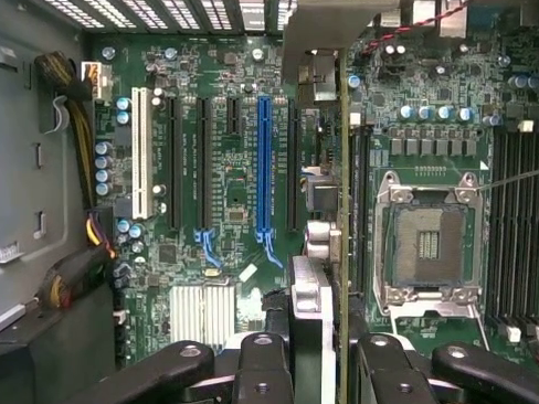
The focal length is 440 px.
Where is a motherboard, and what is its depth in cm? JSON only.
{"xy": [221, 159], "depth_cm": 29.9}
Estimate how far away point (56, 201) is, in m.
0.261
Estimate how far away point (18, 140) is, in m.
0.220
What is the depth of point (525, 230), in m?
0.306
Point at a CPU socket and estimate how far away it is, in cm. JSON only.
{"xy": [425, 236], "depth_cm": 30.6}
